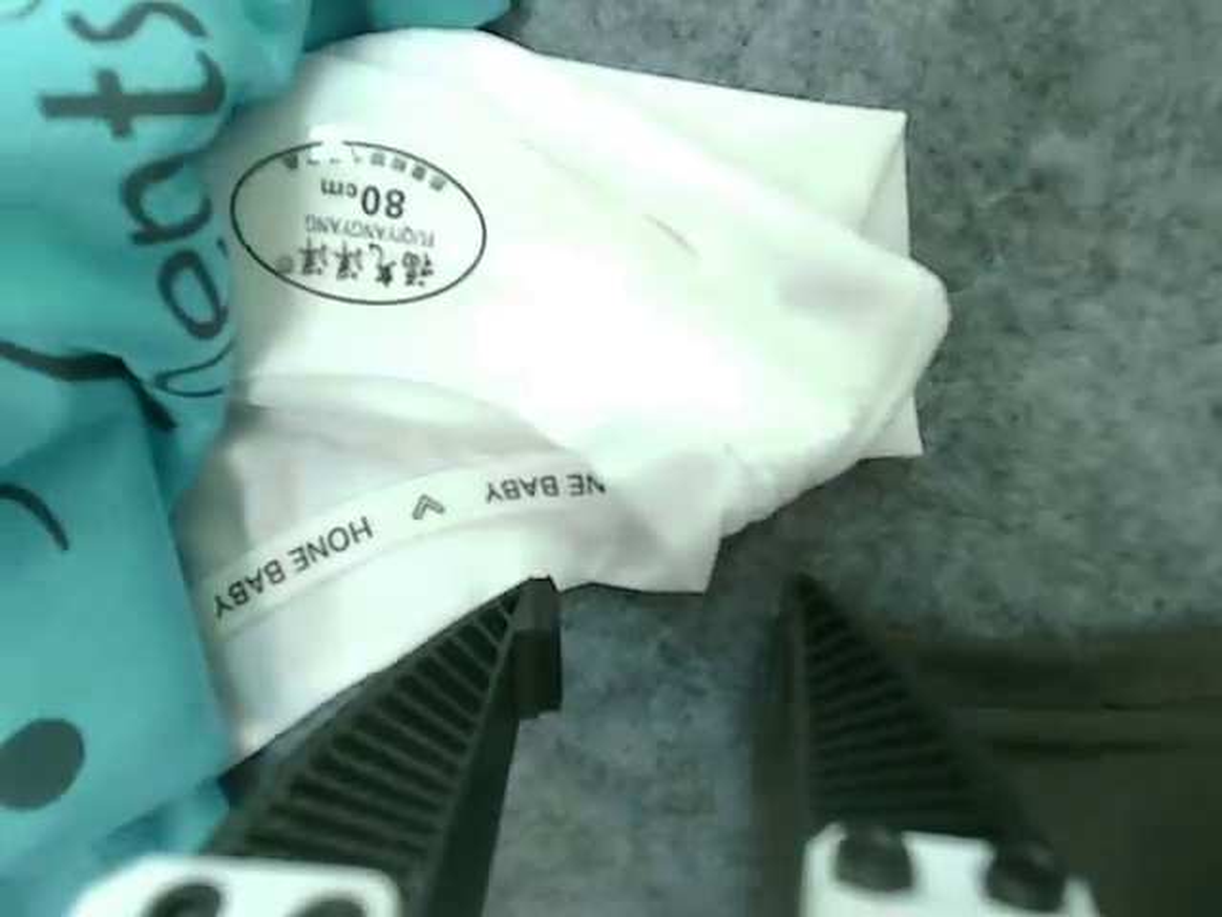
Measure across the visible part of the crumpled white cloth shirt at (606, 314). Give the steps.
Physical size ≈ 11.0 cm
Edges: (229, 416), (906, 234)
Apparent size = √((906 − 229)² + (416 − 234)²) = 701 px
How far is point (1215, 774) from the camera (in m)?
0.157
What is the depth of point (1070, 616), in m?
0.154
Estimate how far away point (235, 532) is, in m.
0.134
